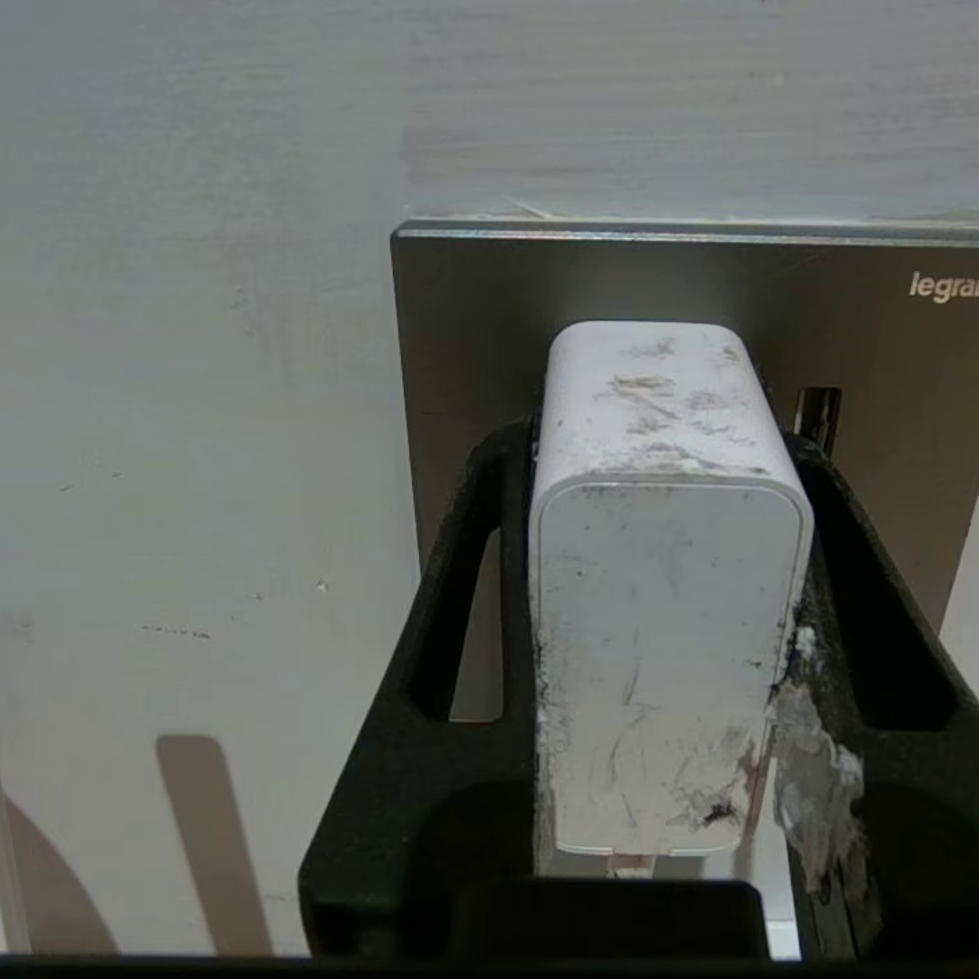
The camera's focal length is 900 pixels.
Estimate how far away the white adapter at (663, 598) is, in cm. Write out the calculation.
Physical size ~ 3.1 cm
Edges: (530, 598), (801, 598)
Size in pixels = 801 - 530 = 271 px
Distance = focal length * physical size / size in pixels = 900 * 3.1 / 271 = 10.3 cm
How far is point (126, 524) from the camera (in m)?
0.15
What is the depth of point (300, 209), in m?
0.12
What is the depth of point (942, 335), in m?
0.12
